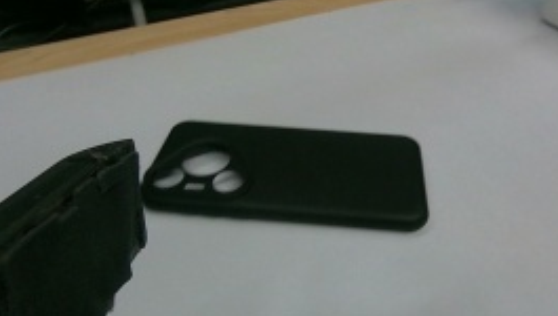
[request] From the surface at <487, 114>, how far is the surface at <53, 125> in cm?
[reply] 31.1
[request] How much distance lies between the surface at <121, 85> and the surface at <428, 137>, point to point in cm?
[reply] 23.8
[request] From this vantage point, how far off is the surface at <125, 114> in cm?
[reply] 34.0
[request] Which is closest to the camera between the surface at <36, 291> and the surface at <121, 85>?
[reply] surface at <36, 291>
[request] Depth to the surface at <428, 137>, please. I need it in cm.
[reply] 30.8
